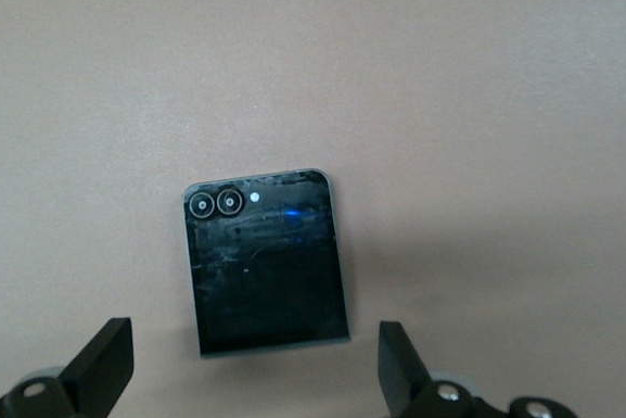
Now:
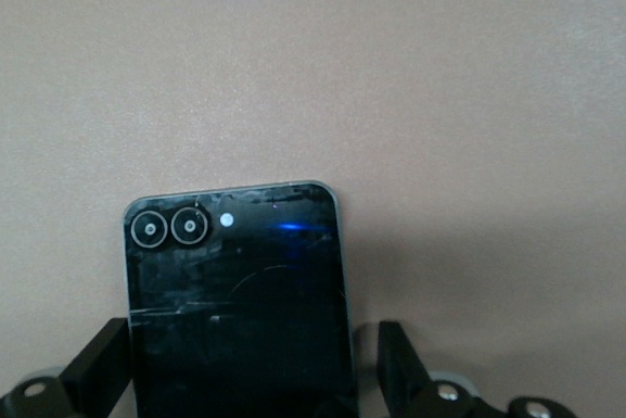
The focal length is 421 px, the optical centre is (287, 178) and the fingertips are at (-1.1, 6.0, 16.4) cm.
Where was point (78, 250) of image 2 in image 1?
[146, 223]
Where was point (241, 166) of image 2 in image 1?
[261, 160]
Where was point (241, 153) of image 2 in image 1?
[260, 151]
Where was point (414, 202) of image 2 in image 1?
[402, 192]
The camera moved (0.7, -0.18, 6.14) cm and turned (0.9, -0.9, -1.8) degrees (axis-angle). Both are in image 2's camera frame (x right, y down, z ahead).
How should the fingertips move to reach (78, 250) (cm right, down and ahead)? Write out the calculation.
In image 1: (146, 223)
Lens distortion: small
Corrected for the turn = (146, 223) rotated by (-0.9, 0.9, 1.8) degrees = (152, 225)
Disparity in x = 152 - 78 = 74 px
Pixels from centre = 152 - 287 = -135 px
Depth = (focal length × move right - pixels from centre × move ahead) / disparity = (421 × 0.7 - (-135) × 6.14) / 74 = (294.7 - (-828.9)) / 74 = 1123.6 / 74 = 15.2 cm
Right of the camera = (x - centre x) × depth / focal length = (78 - 287) × 15.2 / 421 = -7.5 cm
Down from the camera = (y - centre y) × depth / focal length = (250 - 178) × 15.2 / 421 = 2.6 cm
From the fingertips = (right, down, depth) - fingertips = (-7.5, 2.6, 15.2) - (-1.1, 6.0, 16.4) = (-6.4, -3.4, -1.2) cm
Between the fingers? no
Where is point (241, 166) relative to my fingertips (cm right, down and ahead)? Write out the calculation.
In image 1: (261, 160)
Lens distortion: small
Corrected for the turn = (261, 160) rotated by (-0.9, 0.9, 1.8) degrees = (268, 166)
Disparity in x = 268 - 241 = 27 px
Pixels from centre = 268 - 287 = -19 px
Depth = (focal length × move right - pixels from centre × move ahead) / disparity = (421 × 0.7 - (-19) × 6.14) / 27 = (294.7 - (-116.66)) / 27 = 411.36 / 27 = 15.2 cm
Right of the camera = (x - centre x) × depth / focal length = (241 - 287) × 15.2 / 421 = -1.7 cm
Down from the camera = (y - centre y) × depth / focal length = (166 - 178) × 15.2 / 421 = -0.4 cm
From the fingertips = (right, down, depth) - fingertips = (-1.7, -0.4, 15.2) - (-1.1, 6.0, 16.4) = (-0.6, -6.4, -1.2) cm
Between the fingers? no
